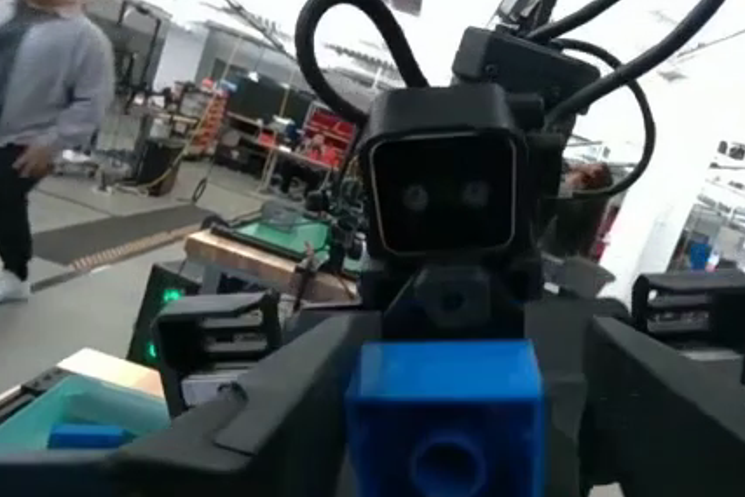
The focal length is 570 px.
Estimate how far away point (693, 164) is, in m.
4.883
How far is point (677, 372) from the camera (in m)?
0.080
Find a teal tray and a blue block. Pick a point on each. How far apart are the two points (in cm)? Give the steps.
Teal tray: at (82, 400), depth: about 59.7 cm
Blue block: at (447, 414), depth: about 8.9 cm
Difference across the image: about 39.6 cm
Depth difference = 59.7 - 8.9 = 50.8 cm
Straight-line distance = sqrt(difference across the image^2 + depth difference^2) = sqrt(39.6^2 + 50.8^2) = 64.4 cm
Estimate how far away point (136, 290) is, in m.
3.362
